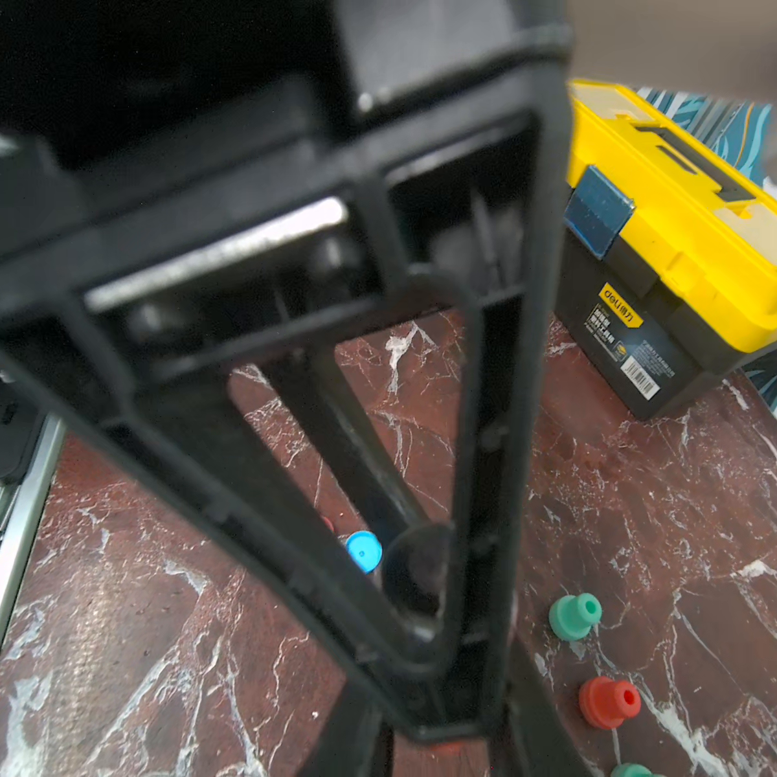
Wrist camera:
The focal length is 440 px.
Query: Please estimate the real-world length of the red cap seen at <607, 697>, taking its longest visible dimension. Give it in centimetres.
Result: 3.9 cm
